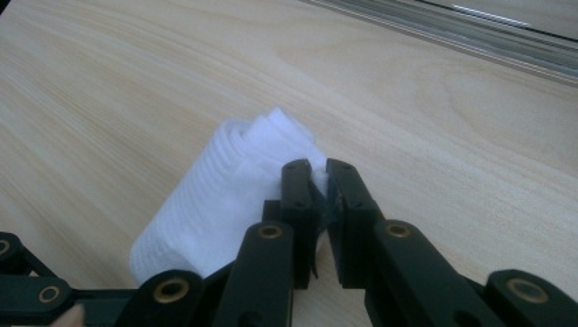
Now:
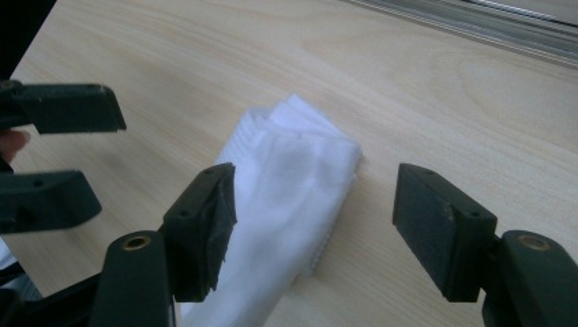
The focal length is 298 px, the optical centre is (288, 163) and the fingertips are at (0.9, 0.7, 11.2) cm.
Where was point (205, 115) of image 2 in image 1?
[170, 127]
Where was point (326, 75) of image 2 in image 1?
[303, 86]
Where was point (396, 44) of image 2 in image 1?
[378, 53]
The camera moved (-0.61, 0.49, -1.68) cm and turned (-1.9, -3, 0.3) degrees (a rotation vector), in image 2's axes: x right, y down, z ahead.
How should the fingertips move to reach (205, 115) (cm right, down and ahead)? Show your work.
In image 1: (170, 127)
Lens distortion: small
Without the rotation = (170, 127) rotated by (1.9, 3, -0.3) degrees = (187, 118)
Disparity in x = 187 - 205 = -18 px
Pixels from centre = 187 - 288 = -101 px
Depth = (focal length * move right - pixels from centre * move ahead) / disparity = (298 * (-0.61) - (-101) * (-1.68)) / (-18) = (-181.78 - 169.68) / (-18) = -351.46 / (-18) = 19.5 cm
Right of the camera = (x - centre x) * depth / focal length = (205 - 288) * 19.5 / 298 = -5.4 cm
Down from the camera = (y - centre y) * depth / focal length = (115 - 163) * 19.5 / 298 = -3.1 cm
From the fingertips = (right, down, depth) - fingertips = (-5.4, -3.1, 19.5) - (0.9, 0.7, 11.2) = (-6.3, -3.8, 8.3) cm
Between the fingers? no
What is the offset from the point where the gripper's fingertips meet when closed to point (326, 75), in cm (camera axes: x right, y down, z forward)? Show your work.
In image 1: (303, 86)
Lens distortion: small
Without the rotation = (303, 86) rotated by (1.9, 3, -0.3) degrees = (318, 75)
Disparity in x = 318 - 326 = -8 px, too small to triangulate
Depth ~ 17.2 cm
Right of the camera = (x - centre x) * depth / focal length = (326 - 288) * 17.2 / 298 = 2.2 cm
Down from the camera = (y - centre y) * depth / focal length = (75 - 163) * 17.2 / 298 = -5.1 cm
From the fingertips = (right, down, depth) - fingertips = (2.2, -5.1, 17.2) - (0.9, 0.7, 11.2) = (1.3, -5.8, 6.0) cm
Between the fingers? no
